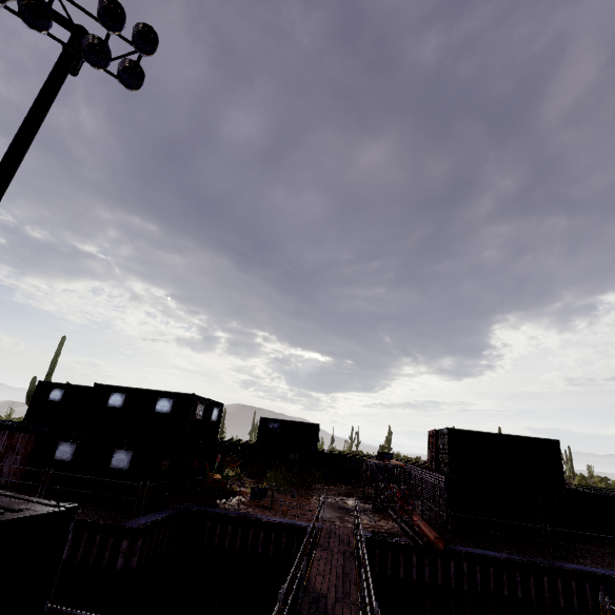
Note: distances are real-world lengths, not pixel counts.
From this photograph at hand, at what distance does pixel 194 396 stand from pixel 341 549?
1046cm

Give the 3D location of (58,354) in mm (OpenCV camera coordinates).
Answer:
(-22426, 4232, 30292)

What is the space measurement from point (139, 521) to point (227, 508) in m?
4.89

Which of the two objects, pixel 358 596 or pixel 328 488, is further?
pixel 328 488

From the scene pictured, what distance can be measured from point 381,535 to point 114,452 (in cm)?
1253

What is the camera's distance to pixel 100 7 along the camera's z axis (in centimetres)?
690

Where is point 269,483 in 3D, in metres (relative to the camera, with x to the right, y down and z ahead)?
(-3.02, 13.89, 26.34)

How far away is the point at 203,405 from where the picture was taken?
1980cm

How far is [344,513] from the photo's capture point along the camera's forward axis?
1849 centimetres

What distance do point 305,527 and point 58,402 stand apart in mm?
17747

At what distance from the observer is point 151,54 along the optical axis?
7483mm

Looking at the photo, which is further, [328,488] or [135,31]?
[328,488]

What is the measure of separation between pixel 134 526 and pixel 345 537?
819 centimetres

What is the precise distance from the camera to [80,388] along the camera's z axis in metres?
21.8

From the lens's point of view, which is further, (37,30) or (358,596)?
(358,596)

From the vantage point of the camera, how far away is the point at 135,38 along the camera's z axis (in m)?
7.34

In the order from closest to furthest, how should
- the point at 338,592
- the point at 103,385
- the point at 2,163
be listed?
the point at 2,163 → the point at 338,592 → the point at 103,385

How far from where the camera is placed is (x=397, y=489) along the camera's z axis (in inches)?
831

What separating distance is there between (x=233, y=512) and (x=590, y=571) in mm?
15046

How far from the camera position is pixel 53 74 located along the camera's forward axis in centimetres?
688

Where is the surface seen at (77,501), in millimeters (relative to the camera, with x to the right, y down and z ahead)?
(-9869, 8339, 14347)

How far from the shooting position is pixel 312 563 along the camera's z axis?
1060 centimetres

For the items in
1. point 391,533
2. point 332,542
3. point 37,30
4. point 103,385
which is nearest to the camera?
point 37,30
